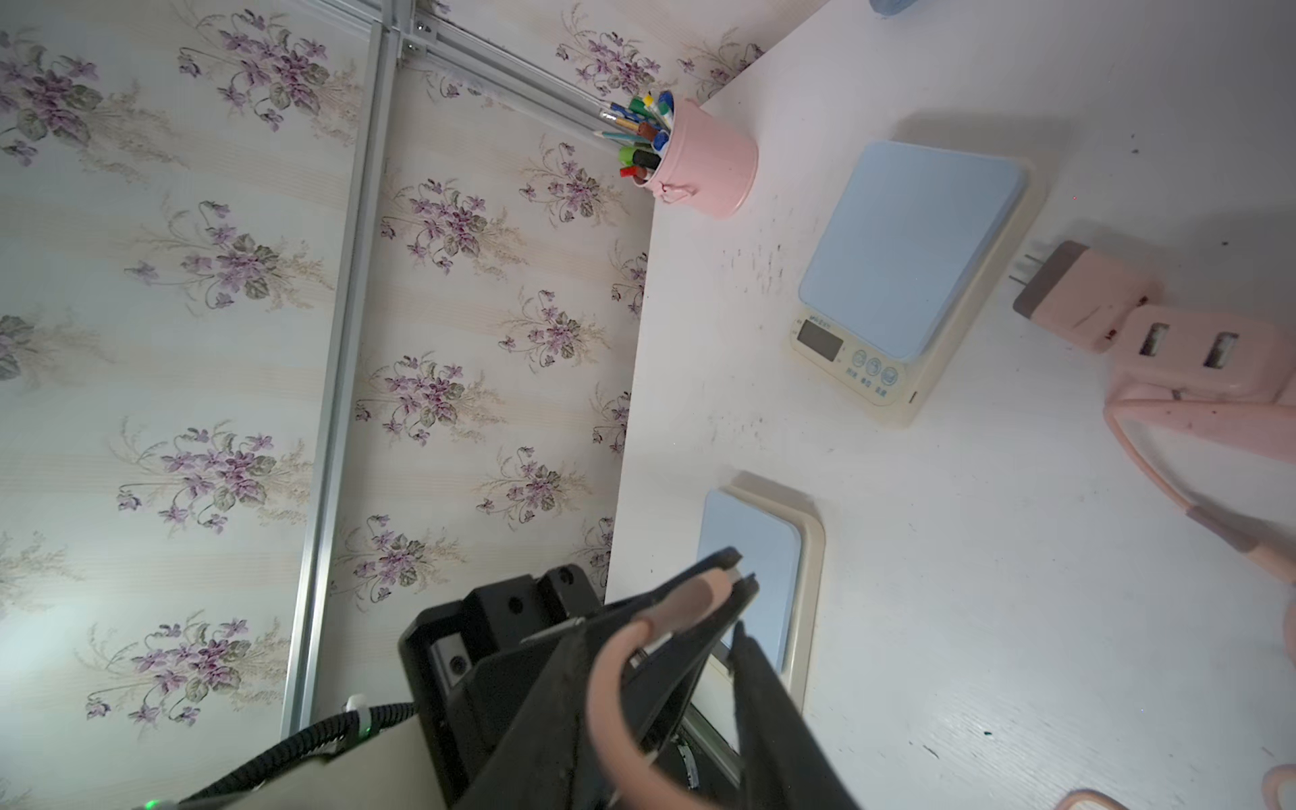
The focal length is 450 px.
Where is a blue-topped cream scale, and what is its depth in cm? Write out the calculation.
Location: (933, 214)
Edge pixels: (830, 220), (980, 307)
Apparent size = sqrt((980 - 830)**2 + (307 - 220)**2) = 173 px
Physical size ~ 12.8 cm
Distance from the camera = focal length * physical size / apparent size = 450 * 12.8 / 173 = 33.3 cm
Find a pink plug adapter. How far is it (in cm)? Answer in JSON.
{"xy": [1082, 293], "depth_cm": 23.9}
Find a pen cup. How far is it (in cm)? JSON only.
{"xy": [704, 175], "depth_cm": 49.4}
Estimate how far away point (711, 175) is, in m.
0.497
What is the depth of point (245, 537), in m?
0.547
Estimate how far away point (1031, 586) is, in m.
0.263
